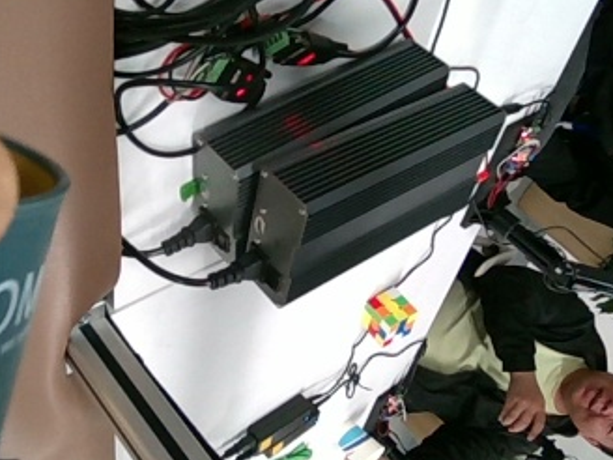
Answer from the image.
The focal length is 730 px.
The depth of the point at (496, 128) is 26 inches.
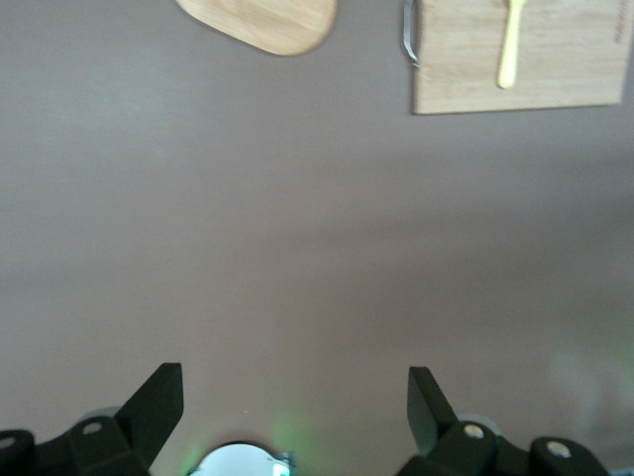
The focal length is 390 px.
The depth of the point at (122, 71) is 20 inches.
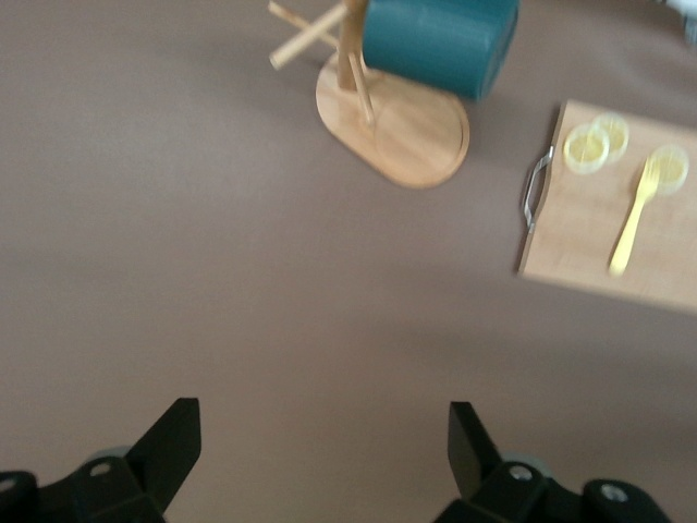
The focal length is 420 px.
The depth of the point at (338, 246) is 23 inches.
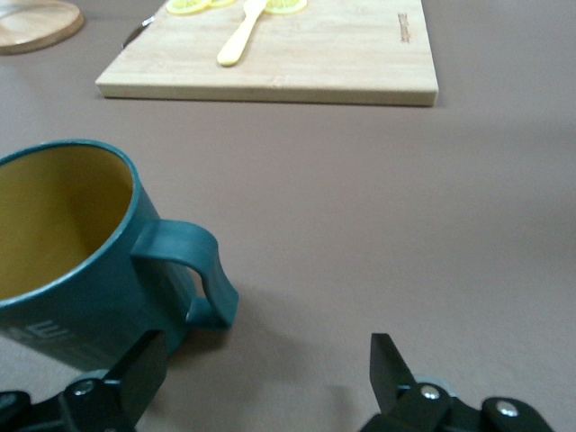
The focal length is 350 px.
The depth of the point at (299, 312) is 8 inches.
